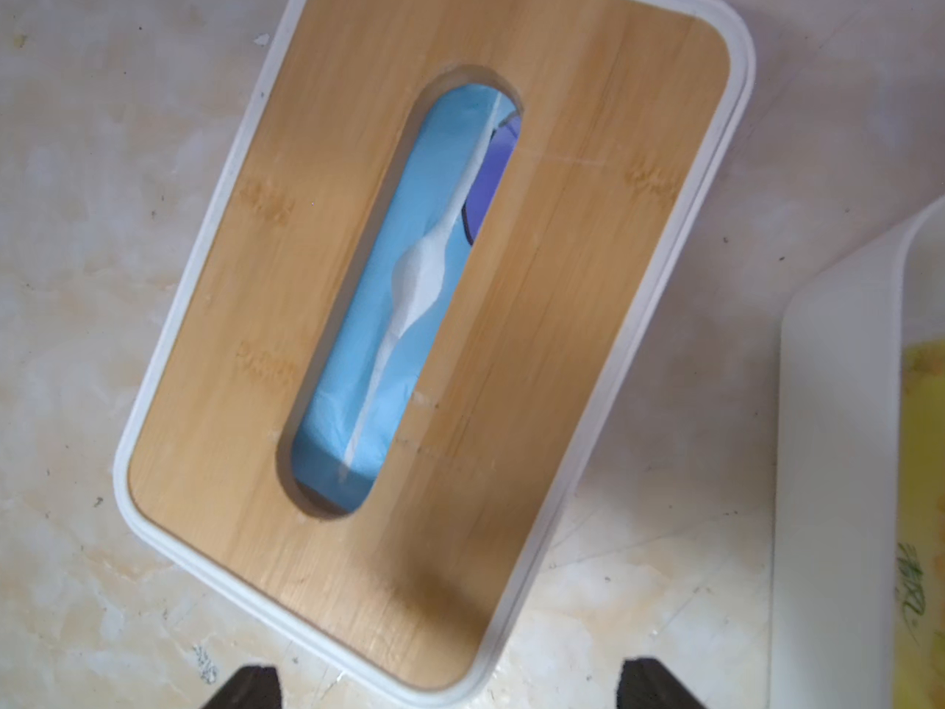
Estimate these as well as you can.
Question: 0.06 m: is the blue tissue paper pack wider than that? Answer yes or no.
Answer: no

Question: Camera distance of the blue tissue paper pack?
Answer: 0.136 m

